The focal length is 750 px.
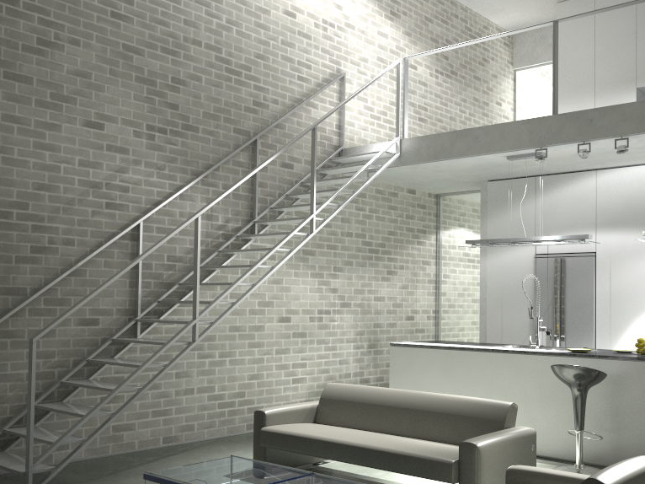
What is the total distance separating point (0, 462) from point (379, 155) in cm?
486

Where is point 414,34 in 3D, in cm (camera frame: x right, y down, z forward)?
(130, -289, 1056)

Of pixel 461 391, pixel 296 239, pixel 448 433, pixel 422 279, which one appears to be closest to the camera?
pixel 448 433

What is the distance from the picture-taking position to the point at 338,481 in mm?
4767

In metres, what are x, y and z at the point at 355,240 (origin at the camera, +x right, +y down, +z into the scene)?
(0.42, -0.01, 9.42)

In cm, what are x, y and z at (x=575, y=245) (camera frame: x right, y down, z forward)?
(297, 4, 868)

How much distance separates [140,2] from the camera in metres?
7.20

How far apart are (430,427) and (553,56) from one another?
13.2 feet

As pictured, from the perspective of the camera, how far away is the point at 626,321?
8.21 m

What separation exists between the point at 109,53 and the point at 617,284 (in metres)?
5.87

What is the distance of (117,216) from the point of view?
6908 millimetres

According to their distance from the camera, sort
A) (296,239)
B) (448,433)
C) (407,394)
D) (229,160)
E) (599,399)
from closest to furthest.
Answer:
(448,433)
(407,394)
(599,399)
(229,160)
(296,239)

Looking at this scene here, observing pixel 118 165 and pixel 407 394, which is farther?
pixel 118 165

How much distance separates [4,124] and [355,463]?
3883 millimetres

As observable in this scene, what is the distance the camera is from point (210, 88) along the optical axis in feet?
25.5

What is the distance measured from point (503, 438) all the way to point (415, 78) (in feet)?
22.0

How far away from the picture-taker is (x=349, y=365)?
922 cm

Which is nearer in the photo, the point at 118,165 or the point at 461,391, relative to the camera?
the point at 118,165

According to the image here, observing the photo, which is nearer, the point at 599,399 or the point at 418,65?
the point at 599,399

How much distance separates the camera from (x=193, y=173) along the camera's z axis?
24.8 feet

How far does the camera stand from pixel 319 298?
8873 mm

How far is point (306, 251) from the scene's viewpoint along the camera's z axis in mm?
8747

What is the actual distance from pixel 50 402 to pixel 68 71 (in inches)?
112
